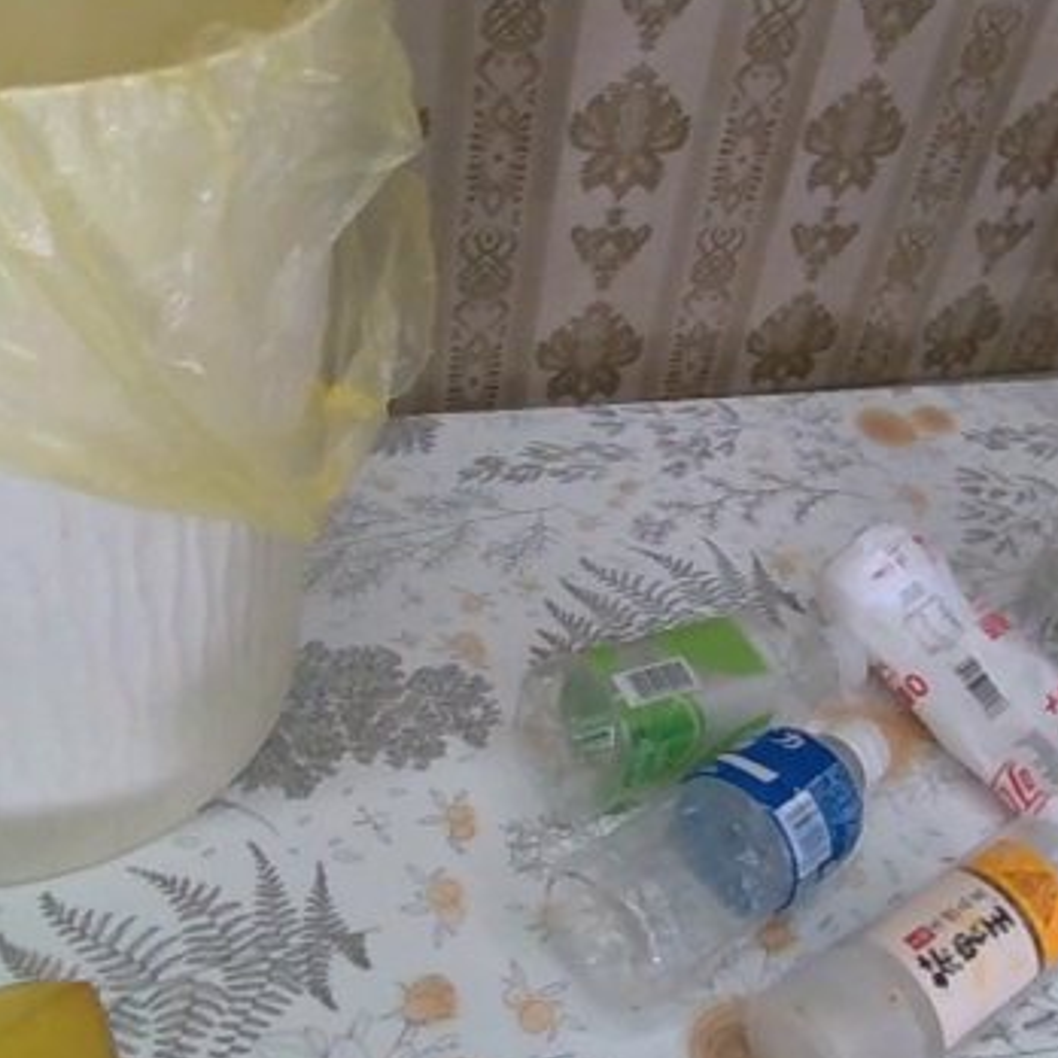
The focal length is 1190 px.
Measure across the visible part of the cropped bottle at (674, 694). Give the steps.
Physical size ≈ 15.5 cm
Opposite edges: (528, 753), (838, 629)
Apparent size = √((838 − 528)² + (753 − 629)²) = 334 px
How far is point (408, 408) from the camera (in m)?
0.681
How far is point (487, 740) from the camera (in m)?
0.518
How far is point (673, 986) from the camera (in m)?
0.443
